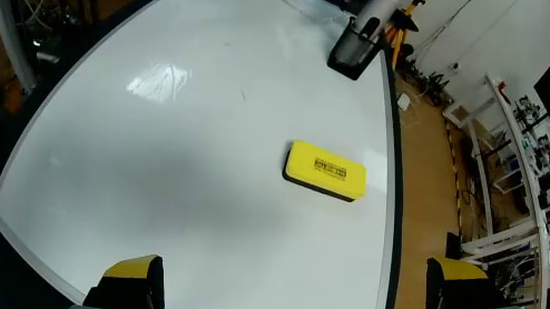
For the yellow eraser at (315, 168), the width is 0.06 m.
